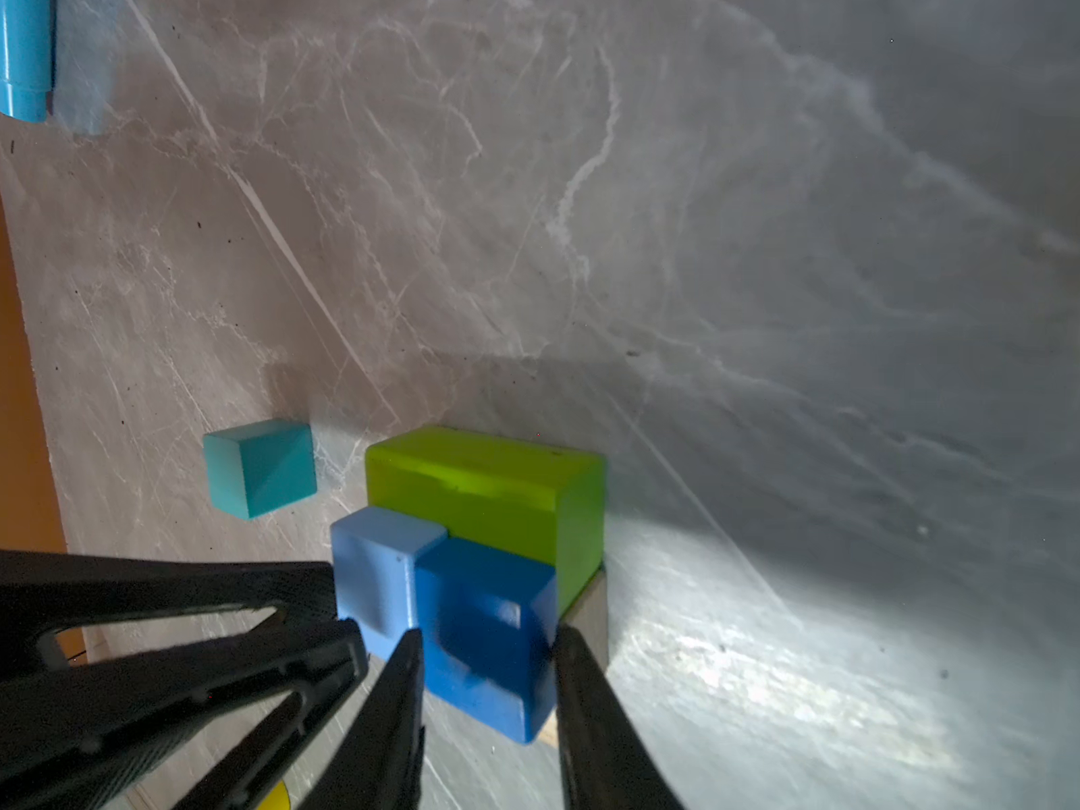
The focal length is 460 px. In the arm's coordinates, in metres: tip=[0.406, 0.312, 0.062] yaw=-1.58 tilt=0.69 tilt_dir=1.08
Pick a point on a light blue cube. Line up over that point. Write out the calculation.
Light blue cube: at (259, 457)
Spot straight below the gripper: (485, 652)
Gap right in the picture ≈ -0.120 m
Gap up in the picture ≈ 0.014 m
Picture right, in the arm's axes = (cos(yaw), sin(yaw)) = (cos(-1.58), sin(-1.58)) = (-0.009, -1.000)
Picture up, in the arm's axes = (-sin(yaw), cos(yaw)) = (1.000, -0.009)
Move = gap right × picture right + gap up × picture up = -0.120 × (-0.009, -1.000) + 0.014 × (1.000, -0.009) = (0.015, 0.120) m
Target = tip + move = (0.406, 0.312) + (0.015, 0.120) = (0.421, 0.432) m
Length of the move = √(0.015² + 0.120²) = 0.121 m
Lined up before moving (within 0.02 m)? 0.121 ≥ 0.02, so no
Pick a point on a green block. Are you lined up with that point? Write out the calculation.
Green block: at (516, 496)
Spot straight below the gripper: (485, 652)
Gap right in the picture ≈ -0.001 m
Gap up in the picture ≈ 0.028 m
Picture right, in the arm's axes = (cos(yaw), sin(yaw)) = (cos(-1.58), sin(-1.58)) = (-0.009, -1.000)
Picture up, in the arm's axes = (-sin(yaw), cos(yaw)) = (1.000, -0.009)
Move = gap right × picture right + gap up × picture up = -0.001 × (-0.009, -1.000) + 0.028 × (1.000, -0.009) = (0.028, 0.001) m
Target = tip + move = (0.406, 0.312) + (0.028, 0.001) = (0.434, 0.313) m
Length of the move = √(0.028² + 0.001²) = 0.028 m
Lined up (within 0.02 m)? 0.028 ≥ 0.02, so no
